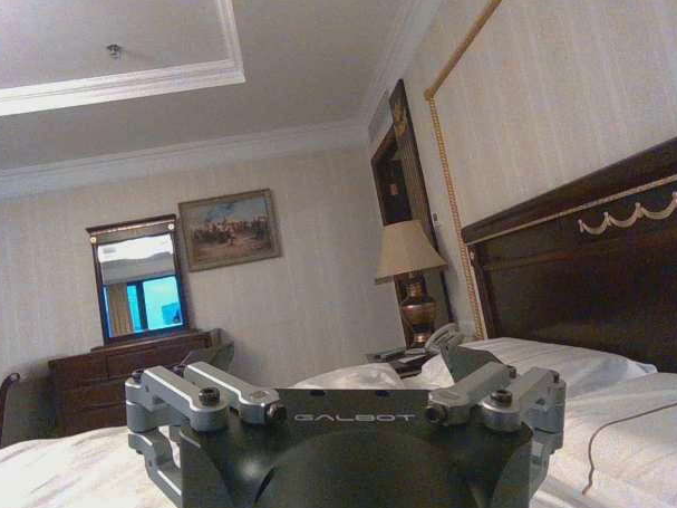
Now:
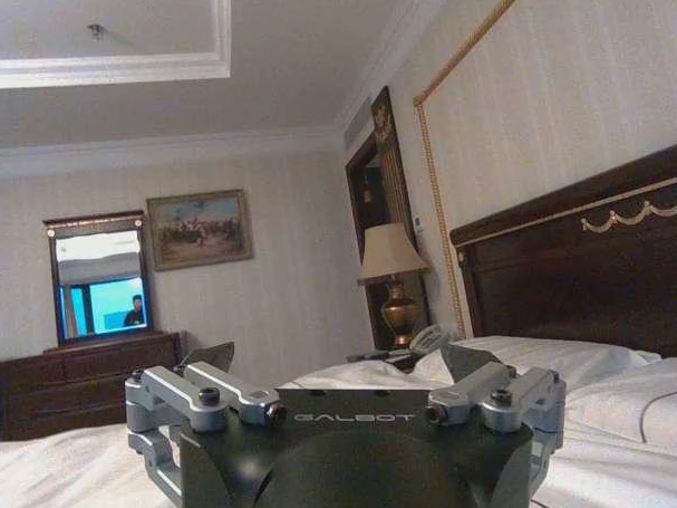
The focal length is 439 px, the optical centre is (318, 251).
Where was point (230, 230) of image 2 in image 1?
[258, 229]
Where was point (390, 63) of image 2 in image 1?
[404, 55]
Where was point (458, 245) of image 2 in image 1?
[469, 243]
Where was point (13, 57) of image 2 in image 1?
[46, 81]
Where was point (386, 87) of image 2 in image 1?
[400, 80]
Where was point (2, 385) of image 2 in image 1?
[54, 381]
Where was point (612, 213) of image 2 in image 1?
[606, 215]
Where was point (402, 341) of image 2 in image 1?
[420, 339]
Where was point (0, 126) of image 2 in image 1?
[43, 144]
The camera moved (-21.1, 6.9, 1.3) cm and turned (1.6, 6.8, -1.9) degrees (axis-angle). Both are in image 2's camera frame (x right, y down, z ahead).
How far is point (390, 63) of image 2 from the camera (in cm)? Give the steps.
Match in image 1: (404, 55)
Lens distortion: small
With the camera's turn undone = (404, 55) rotated by (-1.6, -6.8, 1.9) degrees = (356, 75)
Parallax in x = 356 - 390 = -34 px
Pixels from centre = 356 - 318 = 38 px
Depth = (focal length * move right - pixels from centre * move ahead) / parallax = (439 * (-21.1) - 38 * 1.3) / (-34) = (-9262.9 - 49.4) / (-34) = -9312.3 / (-34) = 273.9 cm
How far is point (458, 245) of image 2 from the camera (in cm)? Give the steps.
Match in image 1: (469, 243)
Lens distortion: small
With the camera's turn undone = (469, 243) rotated by (-1.6, -6.8, 1.9) degrees = (413, 259)
Parallax in x = 413 - 458 = -45 px
Pixels from centre = 413 - 318 = 95 px
Depth = (focal length * move right - pixels from centre * move ahead) / parallax = (439 * (-21.1) - 95 * 1.3) / (-45) = (-9262.9 - 123.5) / (-45) = -9386.4 / (-45) = 208.6 cm
